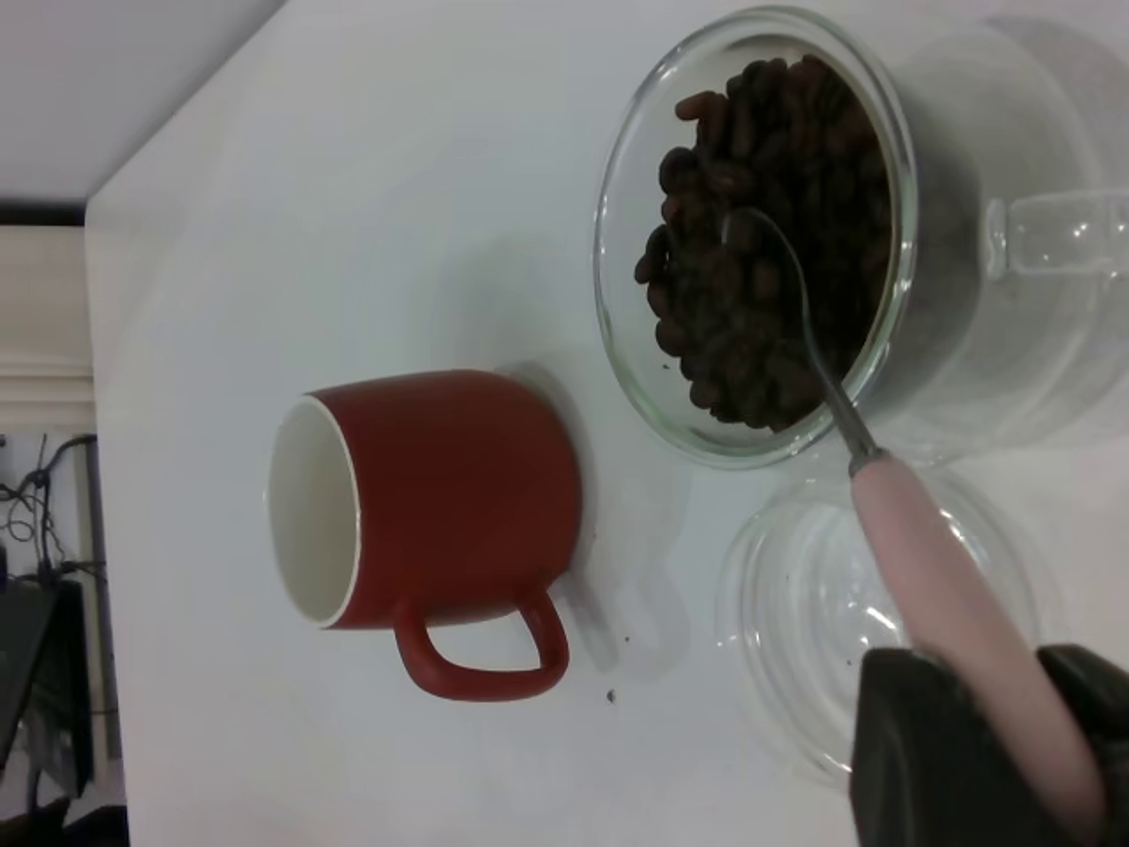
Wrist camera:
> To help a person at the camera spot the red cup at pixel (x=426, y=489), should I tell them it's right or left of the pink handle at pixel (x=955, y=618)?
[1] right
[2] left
2
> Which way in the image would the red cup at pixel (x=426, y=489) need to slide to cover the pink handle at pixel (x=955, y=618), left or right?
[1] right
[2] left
1
